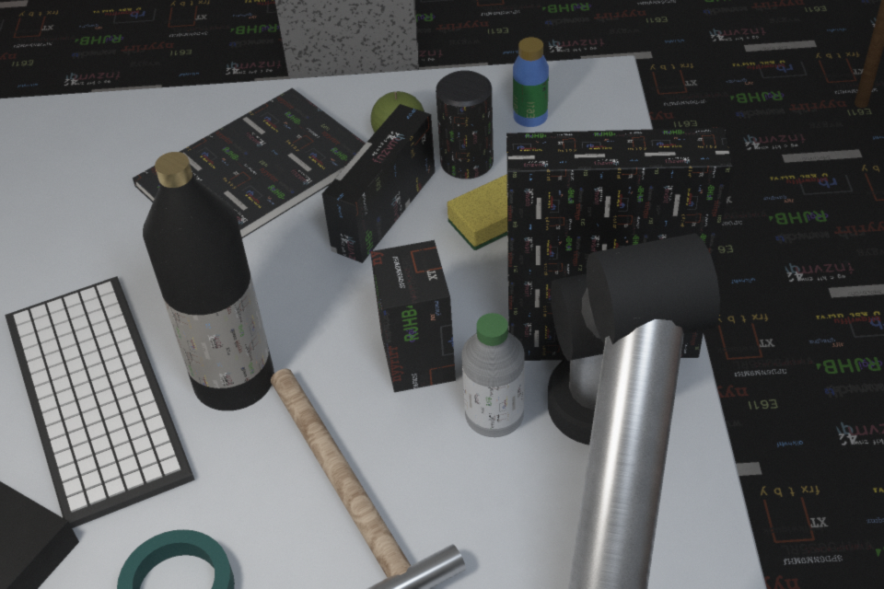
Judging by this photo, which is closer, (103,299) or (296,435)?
(296,435)

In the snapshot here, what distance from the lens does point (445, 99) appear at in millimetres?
1416

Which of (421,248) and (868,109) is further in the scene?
(868,109)

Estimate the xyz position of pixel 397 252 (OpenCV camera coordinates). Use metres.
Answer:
(-0.045, -0.042, 1.235)

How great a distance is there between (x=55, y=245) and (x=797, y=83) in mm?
1792

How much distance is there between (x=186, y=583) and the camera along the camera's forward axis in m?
1.151

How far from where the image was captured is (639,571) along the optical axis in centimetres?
93.1

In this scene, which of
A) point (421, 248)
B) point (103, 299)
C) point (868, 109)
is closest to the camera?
point (421, 248)

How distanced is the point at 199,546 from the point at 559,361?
0.421 m

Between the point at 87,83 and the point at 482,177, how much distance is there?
159.9cm

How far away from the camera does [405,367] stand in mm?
1260

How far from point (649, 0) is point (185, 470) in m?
2.050

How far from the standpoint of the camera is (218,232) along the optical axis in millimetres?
1115

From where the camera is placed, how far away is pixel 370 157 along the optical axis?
4.572 ft

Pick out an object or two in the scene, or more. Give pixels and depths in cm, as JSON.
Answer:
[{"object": "box", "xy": [603, 210], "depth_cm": 113.7}]

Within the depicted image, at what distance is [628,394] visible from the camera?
0.940 m

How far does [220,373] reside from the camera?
4.049 feet

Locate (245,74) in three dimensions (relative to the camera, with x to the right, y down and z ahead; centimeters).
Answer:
(-45.1, -50.5, 279.9)
